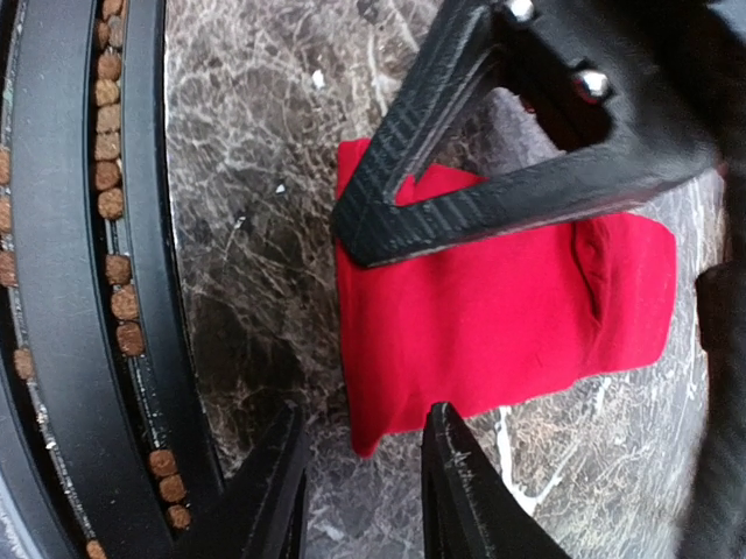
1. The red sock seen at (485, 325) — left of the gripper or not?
Nope
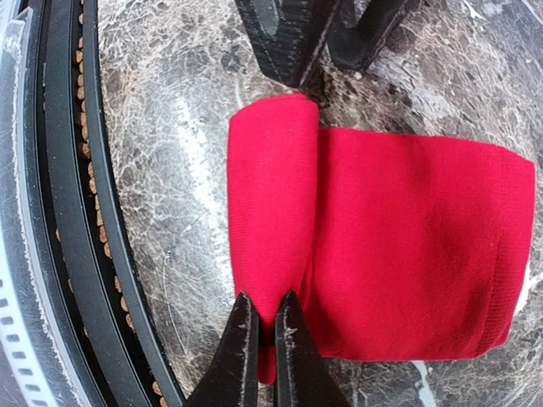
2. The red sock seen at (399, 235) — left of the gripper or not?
Nope
